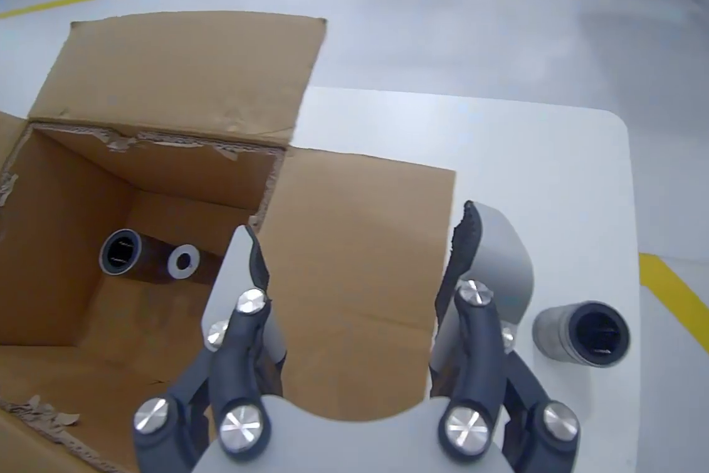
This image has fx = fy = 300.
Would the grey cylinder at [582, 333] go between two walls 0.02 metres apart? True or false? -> False
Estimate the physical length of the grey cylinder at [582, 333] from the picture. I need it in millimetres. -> My estimate is 78 millimetres.
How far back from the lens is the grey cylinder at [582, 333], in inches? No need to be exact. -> It's about 9 inches away.
